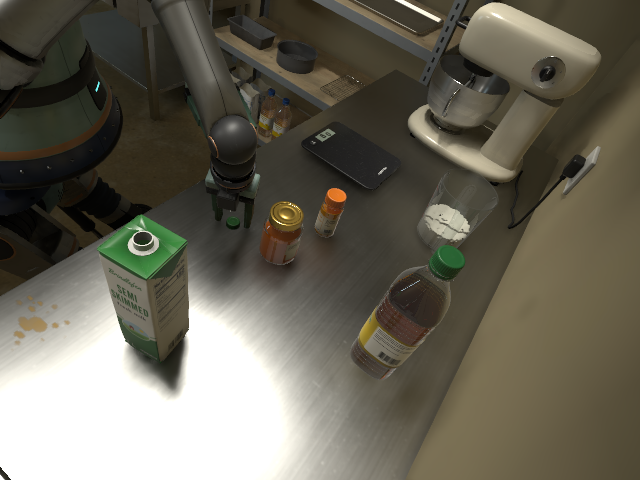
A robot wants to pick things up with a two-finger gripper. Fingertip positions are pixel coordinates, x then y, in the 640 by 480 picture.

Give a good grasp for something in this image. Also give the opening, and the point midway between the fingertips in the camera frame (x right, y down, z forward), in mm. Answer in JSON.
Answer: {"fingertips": [[317, 202], [347, 212]], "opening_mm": 61, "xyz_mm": [25, -63, 771]}

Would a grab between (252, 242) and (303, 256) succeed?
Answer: No

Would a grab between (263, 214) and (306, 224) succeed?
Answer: Yes

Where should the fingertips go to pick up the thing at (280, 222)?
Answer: [[258, 220], [308, 232]]

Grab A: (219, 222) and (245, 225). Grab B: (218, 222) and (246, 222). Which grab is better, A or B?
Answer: B

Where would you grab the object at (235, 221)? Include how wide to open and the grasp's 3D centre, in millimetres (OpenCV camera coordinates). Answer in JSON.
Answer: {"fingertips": [[217, 226], [247, 221]], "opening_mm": 60, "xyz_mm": [-171, -32, 779]}

